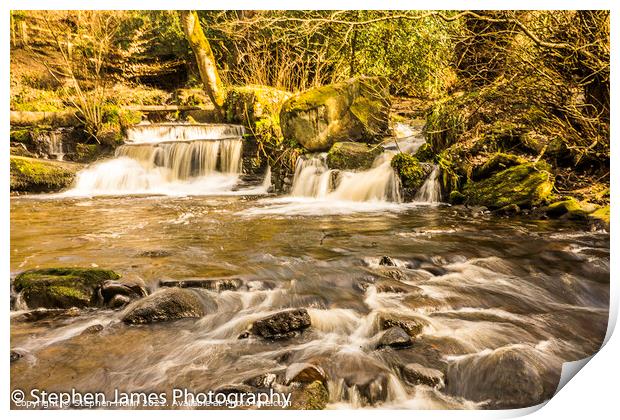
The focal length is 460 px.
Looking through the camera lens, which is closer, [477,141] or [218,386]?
[218,386]

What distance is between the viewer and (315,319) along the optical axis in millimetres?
2895

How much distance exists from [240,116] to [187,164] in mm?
749

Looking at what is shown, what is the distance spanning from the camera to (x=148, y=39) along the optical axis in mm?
3957

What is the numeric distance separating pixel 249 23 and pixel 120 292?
2164 millimetres

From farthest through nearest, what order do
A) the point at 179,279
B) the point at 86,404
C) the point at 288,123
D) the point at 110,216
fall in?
the point at 288,123, the point at 110,216, the point at 179,279, the point at 86,404

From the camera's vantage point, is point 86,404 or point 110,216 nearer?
point 86,404

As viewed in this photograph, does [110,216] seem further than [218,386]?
Yes

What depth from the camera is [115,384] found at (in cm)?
252

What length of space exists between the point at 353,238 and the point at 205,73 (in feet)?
7.37

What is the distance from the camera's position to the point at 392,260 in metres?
3.40

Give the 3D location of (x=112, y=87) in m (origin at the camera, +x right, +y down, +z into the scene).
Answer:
(-1.68, -1.04, 3.93)

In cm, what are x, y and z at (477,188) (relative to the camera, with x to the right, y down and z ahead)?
(146, -19, 404)

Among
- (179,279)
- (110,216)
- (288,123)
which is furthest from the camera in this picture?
(288,123)

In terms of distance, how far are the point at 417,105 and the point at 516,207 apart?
1258 mm

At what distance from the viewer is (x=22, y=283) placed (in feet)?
9.72

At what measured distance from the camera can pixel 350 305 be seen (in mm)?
3031

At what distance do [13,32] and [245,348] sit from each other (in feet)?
8.93

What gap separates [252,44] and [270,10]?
2.15 feet

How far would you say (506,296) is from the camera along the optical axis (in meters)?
3.17

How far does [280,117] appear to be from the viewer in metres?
5.20

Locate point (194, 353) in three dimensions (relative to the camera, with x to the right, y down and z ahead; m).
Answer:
(-0.67, 0.83, 2.66)

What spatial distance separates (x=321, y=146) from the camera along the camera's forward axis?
17.0 feet
